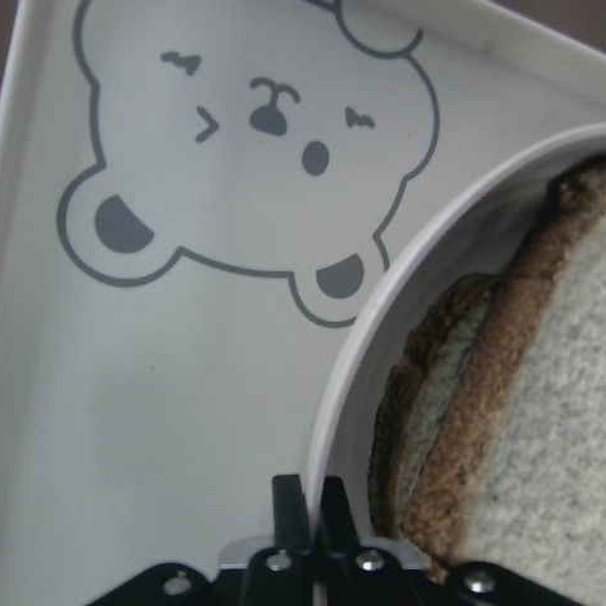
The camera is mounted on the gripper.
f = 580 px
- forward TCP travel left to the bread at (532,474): 0.022 m
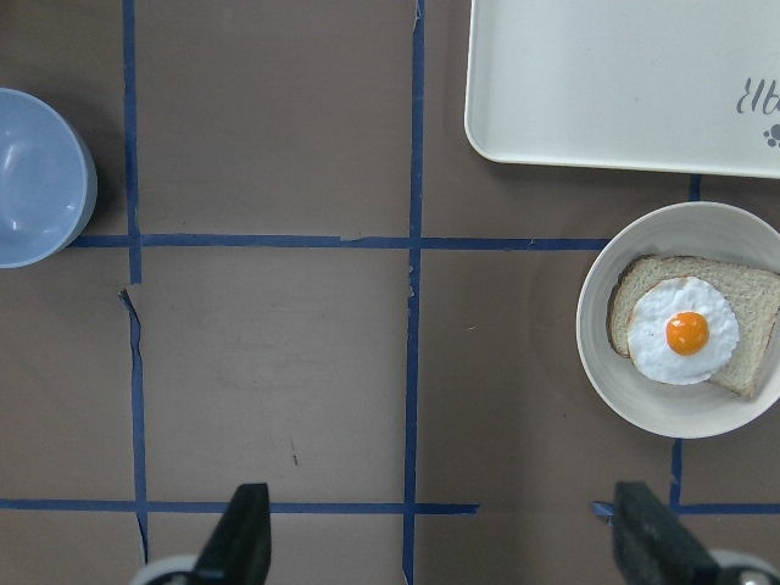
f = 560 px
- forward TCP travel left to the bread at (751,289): 0.319 m
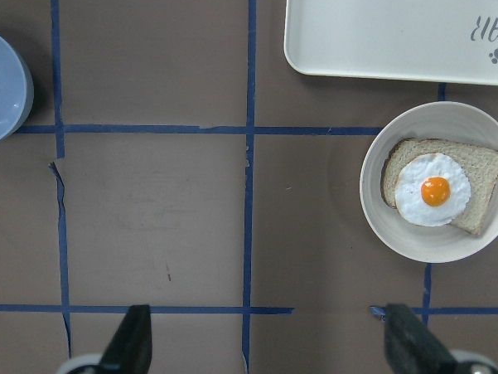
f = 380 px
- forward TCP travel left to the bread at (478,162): 0.319 m
